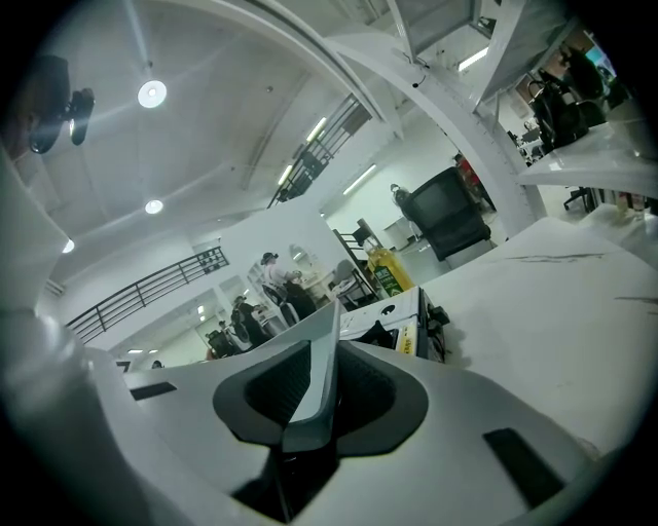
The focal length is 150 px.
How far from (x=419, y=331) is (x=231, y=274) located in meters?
5.63

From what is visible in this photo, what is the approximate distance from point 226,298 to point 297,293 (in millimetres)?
3425

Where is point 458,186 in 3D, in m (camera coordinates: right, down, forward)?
(0.914, -0.531, 0.841)

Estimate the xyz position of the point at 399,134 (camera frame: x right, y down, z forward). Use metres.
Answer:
(1.846, -3.306, 3.137)

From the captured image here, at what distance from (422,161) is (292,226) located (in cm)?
365.1

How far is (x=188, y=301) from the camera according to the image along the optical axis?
3659mm

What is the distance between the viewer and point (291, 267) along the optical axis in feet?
9.97

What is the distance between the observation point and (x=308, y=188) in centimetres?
397.8

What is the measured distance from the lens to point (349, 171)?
391.0 centimetres

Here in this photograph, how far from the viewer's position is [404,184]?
3.61m

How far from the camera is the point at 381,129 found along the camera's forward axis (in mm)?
2908

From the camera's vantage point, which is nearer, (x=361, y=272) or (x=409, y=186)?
(x=361, y=272)

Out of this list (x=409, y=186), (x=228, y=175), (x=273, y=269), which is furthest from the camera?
(x=228, y=175)

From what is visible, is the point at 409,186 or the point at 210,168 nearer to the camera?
the point at 409,186

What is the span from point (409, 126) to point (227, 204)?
7.19 meters

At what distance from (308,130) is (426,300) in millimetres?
8019

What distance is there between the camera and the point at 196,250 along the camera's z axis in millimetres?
5072

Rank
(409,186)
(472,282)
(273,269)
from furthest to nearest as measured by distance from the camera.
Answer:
1. (409,186)
2. (273,269)
3. (472,282)

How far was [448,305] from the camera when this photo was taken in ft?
0.83

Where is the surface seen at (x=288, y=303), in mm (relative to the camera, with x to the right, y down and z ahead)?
(-570, 603, 2171)

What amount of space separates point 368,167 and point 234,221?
587.3cm

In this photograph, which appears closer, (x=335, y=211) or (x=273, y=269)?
(x=273, y=269)

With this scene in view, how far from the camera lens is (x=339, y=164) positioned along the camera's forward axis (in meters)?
3.59
